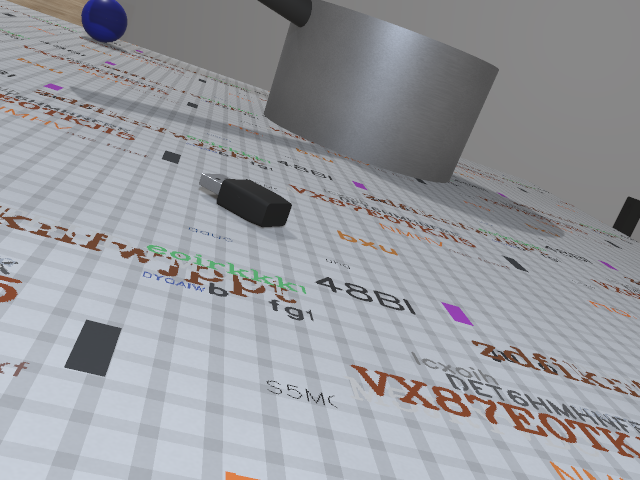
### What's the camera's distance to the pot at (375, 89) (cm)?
45.5

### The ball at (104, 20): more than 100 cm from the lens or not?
No.

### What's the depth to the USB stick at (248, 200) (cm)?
22.8

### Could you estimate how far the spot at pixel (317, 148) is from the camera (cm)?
45.4

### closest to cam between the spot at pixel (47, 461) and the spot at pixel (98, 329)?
spot at pixel (47, 461)

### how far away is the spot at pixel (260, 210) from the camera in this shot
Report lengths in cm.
22.7

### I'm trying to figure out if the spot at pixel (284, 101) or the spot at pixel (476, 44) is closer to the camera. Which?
spot at pixel (284, 101)

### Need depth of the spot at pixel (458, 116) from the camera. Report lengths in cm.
48.2

